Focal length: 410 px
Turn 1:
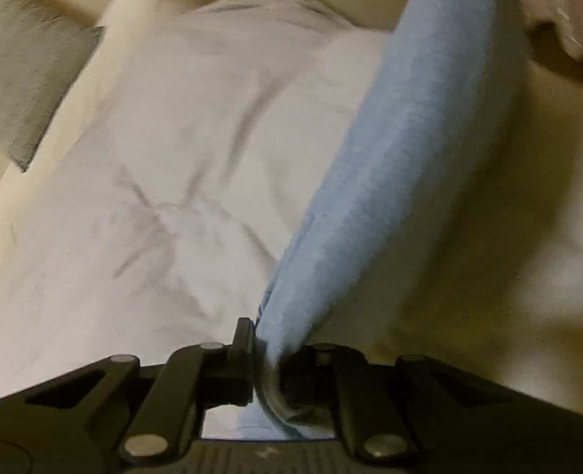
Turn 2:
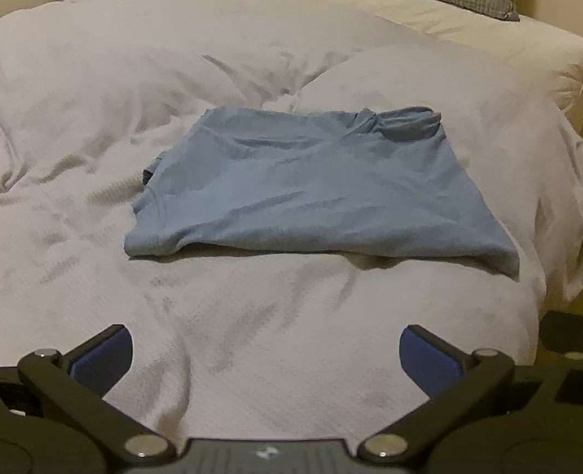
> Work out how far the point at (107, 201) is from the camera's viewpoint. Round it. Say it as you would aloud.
Thirteen inches.
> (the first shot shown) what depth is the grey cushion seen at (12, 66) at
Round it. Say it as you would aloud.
Thirty-one inches.
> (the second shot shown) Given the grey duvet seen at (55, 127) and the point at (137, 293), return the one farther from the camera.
The grey duvet seen at (55, 127).
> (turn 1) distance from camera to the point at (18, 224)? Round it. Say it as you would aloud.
Thirty-eight inches.
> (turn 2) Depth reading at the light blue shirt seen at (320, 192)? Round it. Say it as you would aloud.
Thirteen inches.
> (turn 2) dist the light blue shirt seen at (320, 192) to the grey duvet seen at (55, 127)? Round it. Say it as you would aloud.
Twelve inches.
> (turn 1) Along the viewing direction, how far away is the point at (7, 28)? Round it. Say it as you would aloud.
Thirty inches.
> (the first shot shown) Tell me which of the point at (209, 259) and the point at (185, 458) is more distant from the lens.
The point at (209, 259).
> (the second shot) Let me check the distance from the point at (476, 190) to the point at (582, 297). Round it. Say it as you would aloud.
Seventeen inches.
